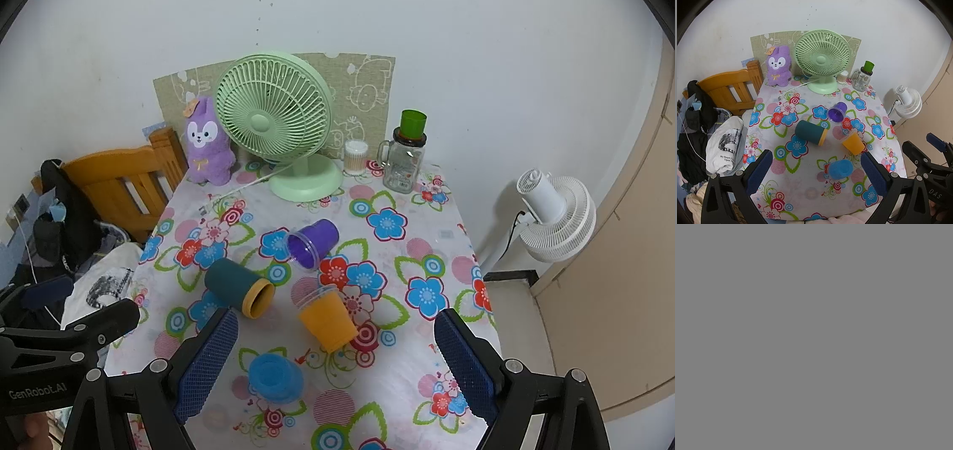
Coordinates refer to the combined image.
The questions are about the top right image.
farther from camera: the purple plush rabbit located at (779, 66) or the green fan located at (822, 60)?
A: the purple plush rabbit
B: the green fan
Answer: A: the purple plush rabbit
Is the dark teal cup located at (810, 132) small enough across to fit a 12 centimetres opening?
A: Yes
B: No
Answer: A: Yes
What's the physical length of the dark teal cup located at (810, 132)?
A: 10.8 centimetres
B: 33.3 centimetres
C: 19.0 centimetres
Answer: A: 10.8 centimetres
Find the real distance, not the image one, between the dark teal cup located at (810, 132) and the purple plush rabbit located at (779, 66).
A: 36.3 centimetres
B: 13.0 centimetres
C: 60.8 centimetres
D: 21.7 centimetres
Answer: A: 36.3 centimetres
